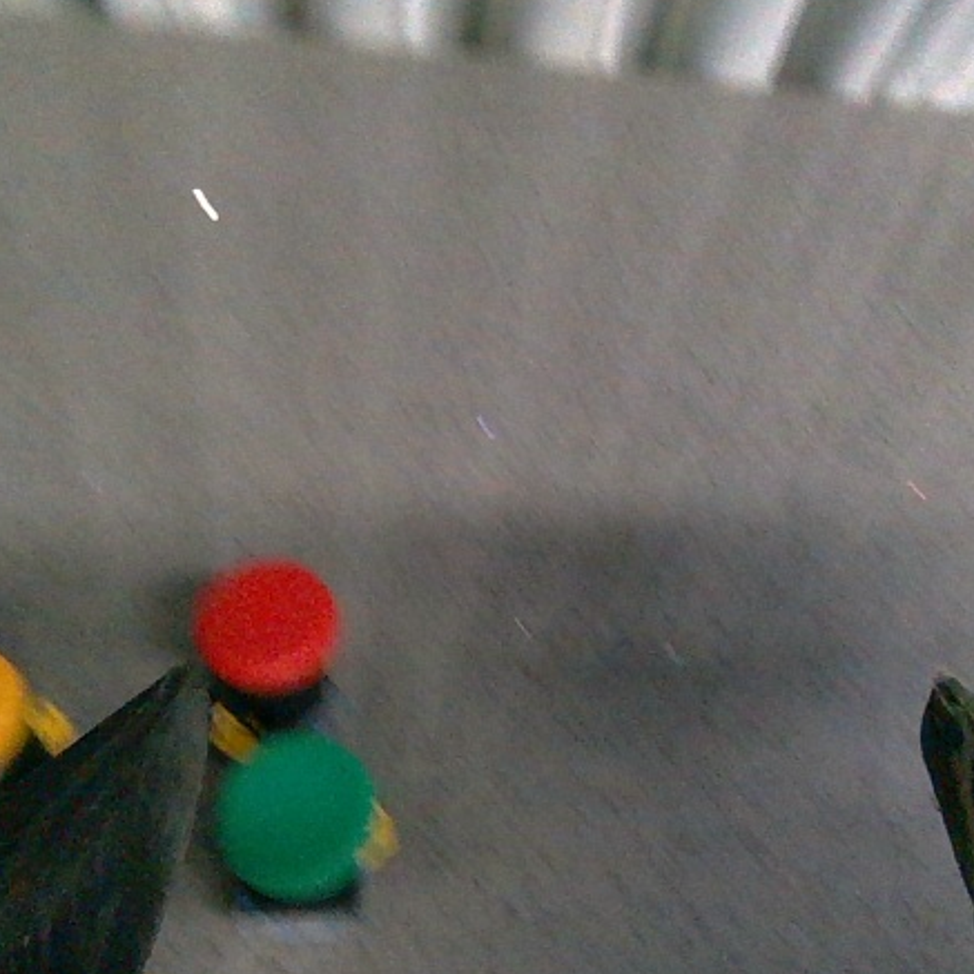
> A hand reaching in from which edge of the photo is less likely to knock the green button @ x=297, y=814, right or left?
right
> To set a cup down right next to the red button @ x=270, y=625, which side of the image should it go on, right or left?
left
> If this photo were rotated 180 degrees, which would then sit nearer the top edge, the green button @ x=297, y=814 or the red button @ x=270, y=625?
the green button
